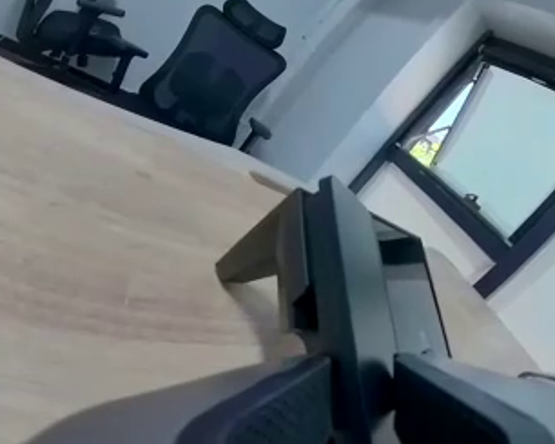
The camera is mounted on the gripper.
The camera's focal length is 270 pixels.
> From this vantage point, how far off is the surface at (463,115)?
about 1.237 meters
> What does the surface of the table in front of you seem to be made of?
It seems to be made of light wood or a wood-effect laminate.
> Estimate the distance between the camera and the spot at (336,278).
about 0.104 meters
> If I drew a straight line from the spot at (336,278) to the surface at (463,115), how long would it be?
about 1.634 meters
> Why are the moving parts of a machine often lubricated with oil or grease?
Lubrication reduces friction between the parts, so they wear less and stay cooler.
> From the camera's point of view, is the surface at (474,211) more than 0.4 meters away? Return a boolean.
true
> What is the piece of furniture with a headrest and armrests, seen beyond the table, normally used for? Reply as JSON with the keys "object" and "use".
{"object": "office chair", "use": "sitting on, usually while working at a desk"}
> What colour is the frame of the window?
Dark grey or black
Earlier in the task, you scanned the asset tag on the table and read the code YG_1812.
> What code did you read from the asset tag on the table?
YG_1812
